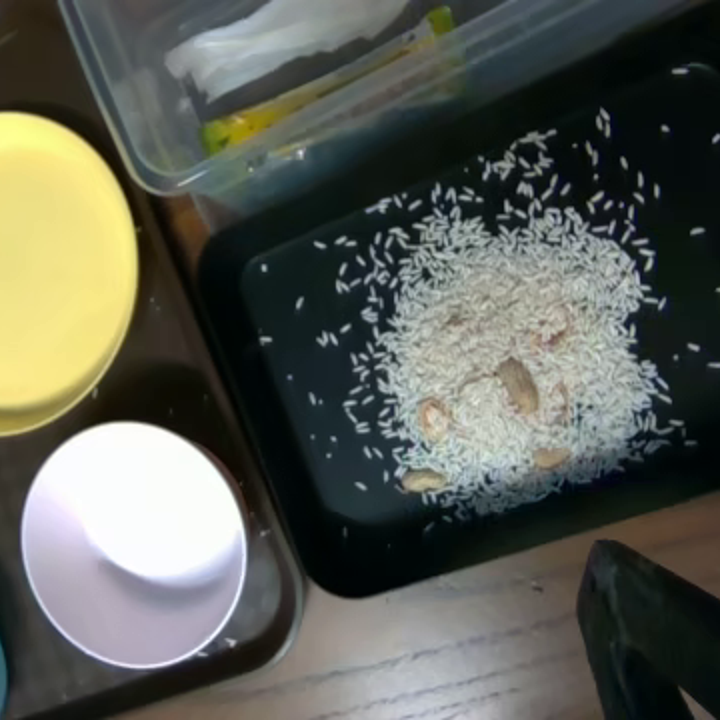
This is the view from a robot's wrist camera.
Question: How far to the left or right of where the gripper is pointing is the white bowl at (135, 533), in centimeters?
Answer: 7.5 cm left

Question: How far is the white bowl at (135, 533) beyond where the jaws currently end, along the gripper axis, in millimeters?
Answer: 215 mm

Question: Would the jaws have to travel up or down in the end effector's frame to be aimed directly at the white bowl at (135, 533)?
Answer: down

